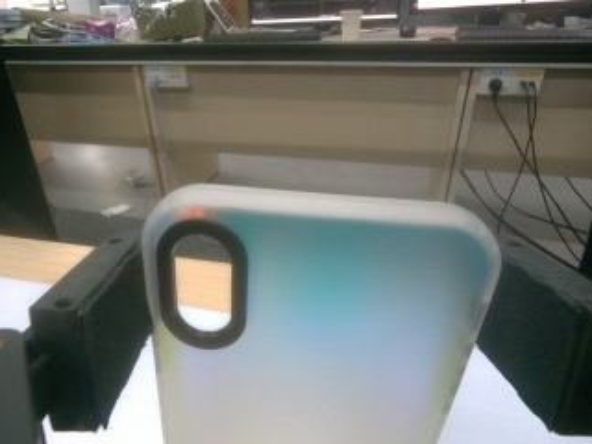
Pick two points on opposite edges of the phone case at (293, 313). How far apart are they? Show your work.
Real size ≈ 6.8 cm
Opposite edges: (150, 313), (485, 313)
Size in the image = 485 − 150 = 335 px
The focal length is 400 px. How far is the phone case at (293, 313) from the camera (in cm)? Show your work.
Depth = focal length × real size / size in the image = 400 × 6.8 / 335 = 8.1 cm
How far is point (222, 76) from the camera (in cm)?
148.9
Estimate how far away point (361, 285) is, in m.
0.078
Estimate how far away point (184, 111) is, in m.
1.601
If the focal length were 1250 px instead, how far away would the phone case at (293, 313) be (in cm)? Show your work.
Depth = focal length × real size / size in the image = 1250 × 6.8 / 335 = 25.4 cm
